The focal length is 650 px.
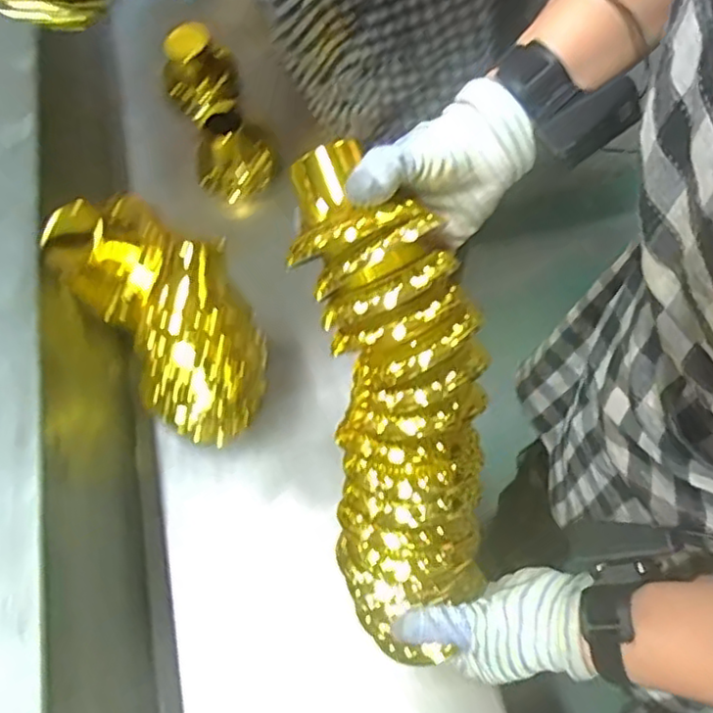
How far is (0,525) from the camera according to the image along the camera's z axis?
0.454 meters

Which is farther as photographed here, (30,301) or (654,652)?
(30,301)

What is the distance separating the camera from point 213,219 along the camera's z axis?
0.837m

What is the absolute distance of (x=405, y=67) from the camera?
615mm

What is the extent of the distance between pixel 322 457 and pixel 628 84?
44.2 centimetres

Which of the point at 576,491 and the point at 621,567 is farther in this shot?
the point at 576,491

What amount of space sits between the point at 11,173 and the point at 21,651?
0.395 meters

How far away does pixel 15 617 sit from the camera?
430mm

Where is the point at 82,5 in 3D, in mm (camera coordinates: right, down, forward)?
(-231, -301, 555)

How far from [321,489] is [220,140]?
392 mm

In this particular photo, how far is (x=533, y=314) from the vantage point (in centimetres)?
143.3

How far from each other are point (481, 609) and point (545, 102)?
1.128ft

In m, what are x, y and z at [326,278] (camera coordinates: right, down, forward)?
(-0.017, -0.049, 0.399)

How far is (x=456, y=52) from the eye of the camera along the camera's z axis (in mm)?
603

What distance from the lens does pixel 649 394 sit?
0.430 m

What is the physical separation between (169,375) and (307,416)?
0.174 meters

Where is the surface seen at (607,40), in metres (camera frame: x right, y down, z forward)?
(0.163, -0.205, 0.397)

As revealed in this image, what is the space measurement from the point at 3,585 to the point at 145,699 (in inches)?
7.49

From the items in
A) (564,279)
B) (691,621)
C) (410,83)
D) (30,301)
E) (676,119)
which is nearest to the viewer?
(676,119)

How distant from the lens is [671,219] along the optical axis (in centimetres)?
29.0

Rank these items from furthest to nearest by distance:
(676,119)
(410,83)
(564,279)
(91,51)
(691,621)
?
1. (564,279)
2. (91,51)
3. (410,83)
4. (691,621)
5. (676,119)

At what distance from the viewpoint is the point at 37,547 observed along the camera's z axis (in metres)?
0.446

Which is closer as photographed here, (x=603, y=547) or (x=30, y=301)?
(x=603, y=547)
